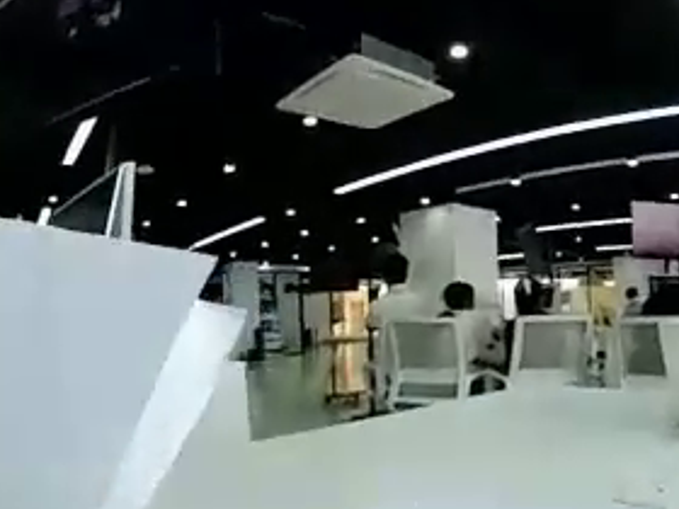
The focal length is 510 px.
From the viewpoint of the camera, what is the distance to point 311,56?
344.5cm

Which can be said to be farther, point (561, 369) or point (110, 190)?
point (561, 369)

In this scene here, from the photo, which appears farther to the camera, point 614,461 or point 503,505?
point 614,461

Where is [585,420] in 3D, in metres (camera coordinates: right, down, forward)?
(0.355, 0.232, 0.649)

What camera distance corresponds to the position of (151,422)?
182mm

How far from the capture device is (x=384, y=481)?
44.1 cm

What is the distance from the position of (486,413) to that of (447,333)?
6.884ft

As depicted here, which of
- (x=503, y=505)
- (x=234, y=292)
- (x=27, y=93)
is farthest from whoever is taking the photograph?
(x=234, y=292)

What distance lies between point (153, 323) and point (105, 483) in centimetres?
6.7

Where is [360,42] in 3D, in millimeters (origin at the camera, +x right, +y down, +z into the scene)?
(83, -1342, 3024)

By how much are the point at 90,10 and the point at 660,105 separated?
414.1 cm

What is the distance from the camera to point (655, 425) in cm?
57.0

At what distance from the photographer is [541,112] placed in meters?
4.231

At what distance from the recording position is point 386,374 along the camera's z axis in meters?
3.112

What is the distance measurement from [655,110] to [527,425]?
3979 millimetres

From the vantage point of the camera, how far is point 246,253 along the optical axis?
18.631 ft

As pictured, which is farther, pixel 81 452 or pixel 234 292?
pixel 234 292

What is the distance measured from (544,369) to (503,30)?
7.619ft

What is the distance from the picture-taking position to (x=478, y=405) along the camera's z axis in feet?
2.679

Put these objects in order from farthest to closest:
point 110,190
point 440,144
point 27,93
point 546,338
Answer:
point 440,144 → point 546,338 → point 27,93 → point 110,190

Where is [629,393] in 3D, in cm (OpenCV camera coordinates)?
(55.4, 25.1, 84.0)

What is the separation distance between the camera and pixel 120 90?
719 millimetres

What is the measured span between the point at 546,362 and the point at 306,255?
342.0 centimetres
